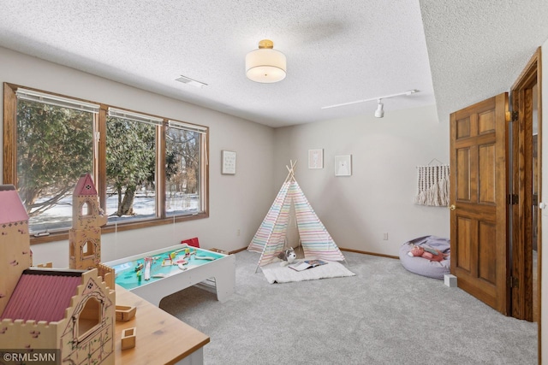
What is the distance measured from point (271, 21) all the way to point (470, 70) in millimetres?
1577

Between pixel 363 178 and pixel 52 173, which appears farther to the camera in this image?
pixel 363 178

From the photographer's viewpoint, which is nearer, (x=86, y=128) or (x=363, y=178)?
(x=86, y=128)

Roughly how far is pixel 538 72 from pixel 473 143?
121 cm

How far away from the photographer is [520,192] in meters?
2.30

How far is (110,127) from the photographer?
3.01 metres

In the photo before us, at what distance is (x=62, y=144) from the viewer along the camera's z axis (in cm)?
266

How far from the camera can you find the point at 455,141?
300cm

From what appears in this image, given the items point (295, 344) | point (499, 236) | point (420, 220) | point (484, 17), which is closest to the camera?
point (484, 17)

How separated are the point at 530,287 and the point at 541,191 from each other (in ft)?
4.08

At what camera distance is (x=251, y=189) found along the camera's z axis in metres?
4.90

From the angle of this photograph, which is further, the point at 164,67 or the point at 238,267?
the point at 238,267

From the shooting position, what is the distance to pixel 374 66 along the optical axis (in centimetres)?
259

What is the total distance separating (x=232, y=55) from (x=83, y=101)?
5.43 ft

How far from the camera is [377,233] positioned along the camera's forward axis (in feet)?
14.4

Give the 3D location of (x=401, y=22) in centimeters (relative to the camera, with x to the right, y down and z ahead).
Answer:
(90, -113, 188)

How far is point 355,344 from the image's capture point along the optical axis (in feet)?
6.60

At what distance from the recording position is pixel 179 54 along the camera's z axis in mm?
2346

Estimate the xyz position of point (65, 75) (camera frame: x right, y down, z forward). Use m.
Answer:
(-2.05, -1.05, 2.61)

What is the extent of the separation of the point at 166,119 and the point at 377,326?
335 cm

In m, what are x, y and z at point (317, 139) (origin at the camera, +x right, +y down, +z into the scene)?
(0.81, -0.80, 4.98)

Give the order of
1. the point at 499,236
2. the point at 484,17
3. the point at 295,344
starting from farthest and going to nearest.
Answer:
the point at 499,236 → the point at 295,344 → the point at 484,17

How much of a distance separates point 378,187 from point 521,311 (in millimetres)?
2368
